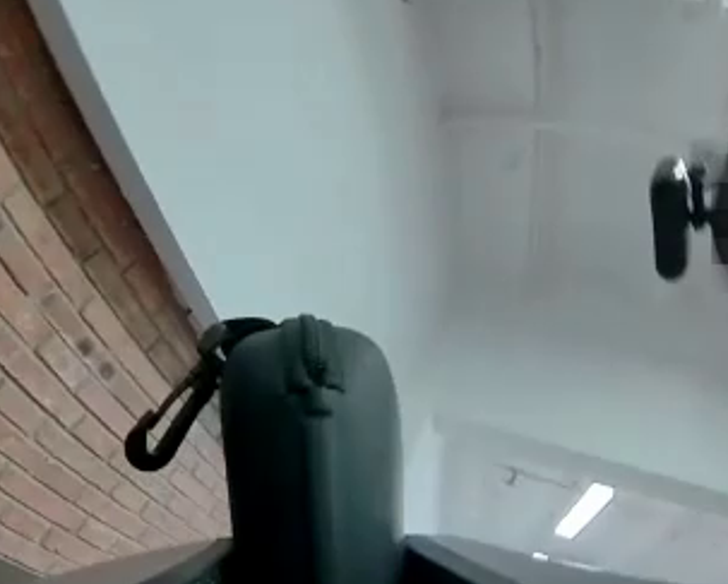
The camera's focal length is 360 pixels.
In camera coordinates, pixel <404, 299> has a depth of 1.7 m.
Looking through the camera, pixel <510, 229> is about 2.2 m away.
In the real scene, pixel <536, 169> and pixel <606, 380> are separated by 1.2 m, point to point.
